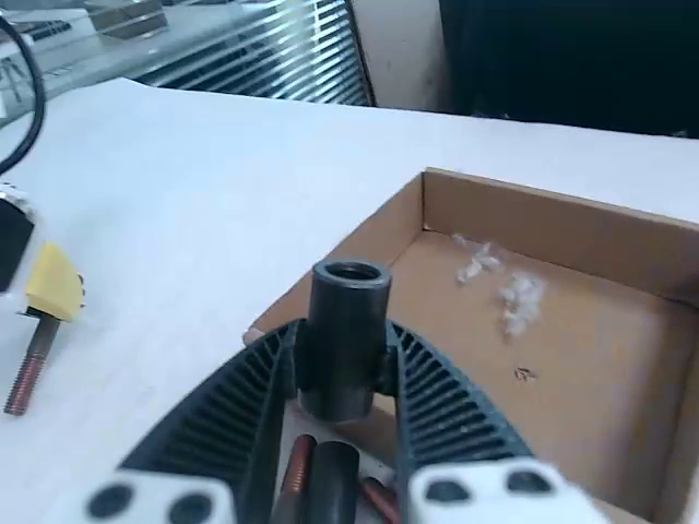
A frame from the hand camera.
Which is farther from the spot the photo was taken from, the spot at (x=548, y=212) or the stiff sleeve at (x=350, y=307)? The spot at (x=548, y=212).
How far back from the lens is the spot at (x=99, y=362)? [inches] 10.0 inches.
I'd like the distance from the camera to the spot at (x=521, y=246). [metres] 0.266 metres.
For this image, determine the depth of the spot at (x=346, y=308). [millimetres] 118 millimetres.
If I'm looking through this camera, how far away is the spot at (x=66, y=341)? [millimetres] 269 millimetres.
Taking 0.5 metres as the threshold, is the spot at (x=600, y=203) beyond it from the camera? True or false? False.
